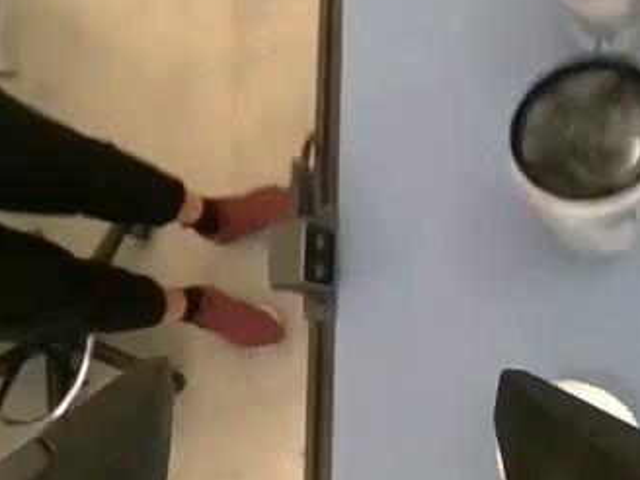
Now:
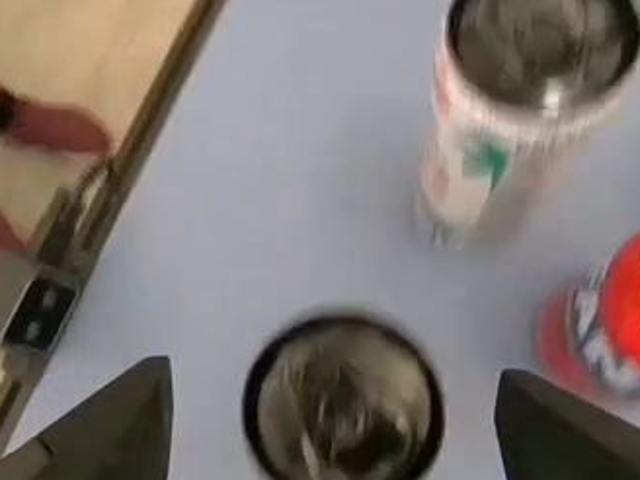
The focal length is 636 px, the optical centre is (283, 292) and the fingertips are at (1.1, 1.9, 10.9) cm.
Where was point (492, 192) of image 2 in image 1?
out of view
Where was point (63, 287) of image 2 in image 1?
[326, 230]
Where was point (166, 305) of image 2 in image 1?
[406, 217]
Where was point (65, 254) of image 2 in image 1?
[315, 209]
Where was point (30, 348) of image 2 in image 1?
[321, 287]
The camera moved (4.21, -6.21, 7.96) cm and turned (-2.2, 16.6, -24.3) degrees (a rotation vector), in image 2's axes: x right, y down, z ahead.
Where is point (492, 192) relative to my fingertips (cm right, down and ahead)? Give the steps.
Same point in image 1: out of view, so can't triangulate
Estimated depth ≈ 22.8 cm
Right of the camera = (x - centre x) × depth / focal length = (492 - 283) × 22.8 / 636 = 7.5 cm
Down from the camera = (y - centre y) × depth / focal length = (192 - 292) × 22.8 / 636 = -3.6 cm
From the fingertips = (right, down, depth) - fingertips = (7.5, -3.6, 22.8) - (1.1, 1.9, 10.9) = (6.4, -5.5, 11.9) cm
Would closing now pinch that exact spot? no
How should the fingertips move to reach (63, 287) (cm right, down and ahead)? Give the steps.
Same point in image 1: (326, 230)
Lens distortion: small
With the camera's turn undone = (326, 230) rotated by (2.2, -16.6, 24.3) degrees = (173, 189)
Shift in x = 173 - 63 = 110 px
Pixels from centre = 173 - 283 = -110 px
Depth = (focal length × move right - pixels from centre × move ahead) / shift = (636 × 4.21 - (-110) × 7.96) / 110 = (2677.56 - (-875.6)) / 110 = 3553.16 / 110 = 32.3 cm
Right of the camera = (x - centre x) × depth / focal length = (63 - 283) × 32.3 / 636 = -11.2 cm
Down from the camera = (y - centre y) × depth / focal length = (287 - 292) × 32.3 / 636 = -0.3 cm
From the fingertips = (right, down, depth) - fingertips = (-11.2, -0.3, 32.3) - (1.1, 1.9, 10.9) = (-12.3, -2.2, 21.4) cm
Would closing now pinch that exact spot? no
